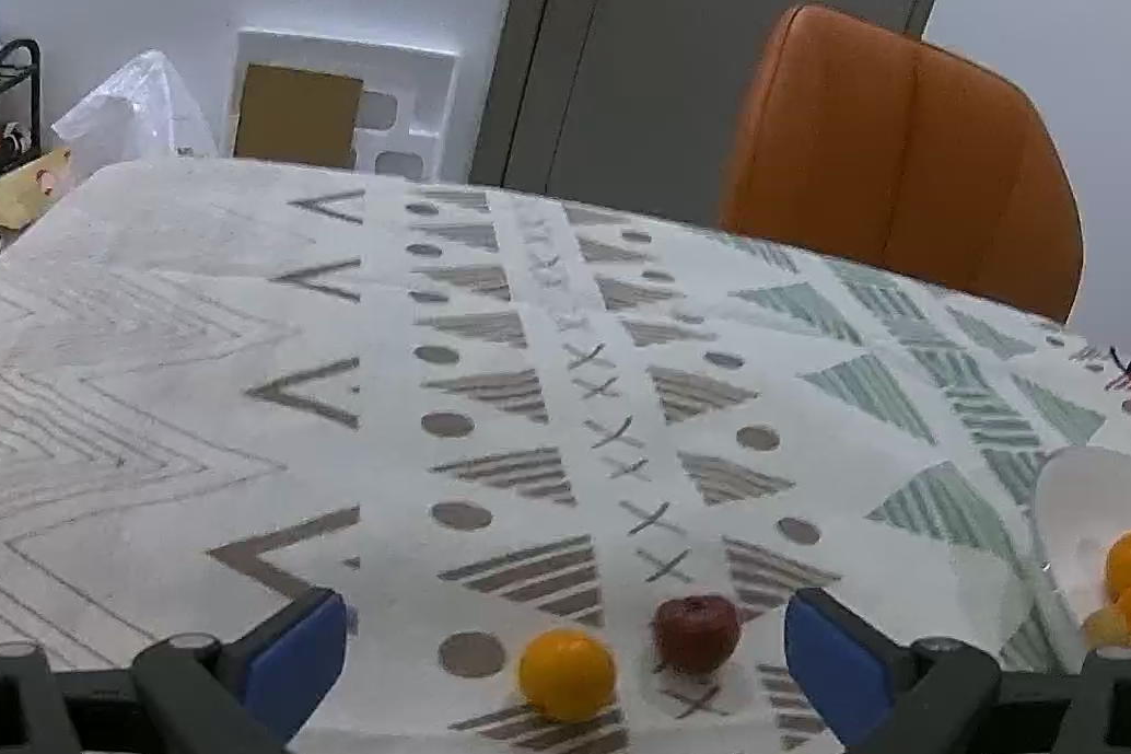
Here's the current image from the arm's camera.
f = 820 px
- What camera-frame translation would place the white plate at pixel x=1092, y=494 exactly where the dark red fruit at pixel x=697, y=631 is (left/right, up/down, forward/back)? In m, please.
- Left: 0.203 m, down: 0.023 m, back: 0.097 m
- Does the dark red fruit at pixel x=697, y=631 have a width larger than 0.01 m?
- Yep
